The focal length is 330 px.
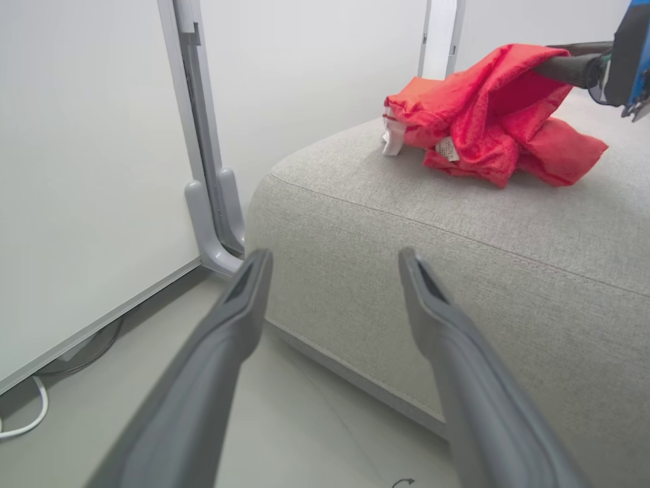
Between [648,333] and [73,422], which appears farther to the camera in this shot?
[73,422]

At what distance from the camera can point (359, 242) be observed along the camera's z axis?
344 millimetres

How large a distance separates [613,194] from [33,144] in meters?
0.664

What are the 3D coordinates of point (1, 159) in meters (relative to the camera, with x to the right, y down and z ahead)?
(-0.388, -0.101, 0.400)

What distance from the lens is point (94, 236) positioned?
0.521 metres

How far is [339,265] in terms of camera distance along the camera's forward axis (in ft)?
1.193

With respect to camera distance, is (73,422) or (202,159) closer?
(73,422)

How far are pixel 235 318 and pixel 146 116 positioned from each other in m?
0.563

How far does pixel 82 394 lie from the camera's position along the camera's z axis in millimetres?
541

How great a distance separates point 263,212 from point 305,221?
2.98 inches

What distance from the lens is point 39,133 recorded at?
0.423 m

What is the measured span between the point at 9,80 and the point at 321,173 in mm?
379

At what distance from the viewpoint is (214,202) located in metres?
0.707

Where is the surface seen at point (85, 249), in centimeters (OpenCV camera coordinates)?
(-36.3, 0.8, 51.7)

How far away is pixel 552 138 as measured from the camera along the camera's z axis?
0.291 m

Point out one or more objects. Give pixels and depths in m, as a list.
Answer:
- plain red garment (489, 116): 0.309 m
- partition panel (48, 169): 0.444 m

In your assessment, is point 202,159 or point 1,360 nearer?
point 1,360

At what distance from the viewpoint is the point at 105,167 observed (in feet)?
1.652
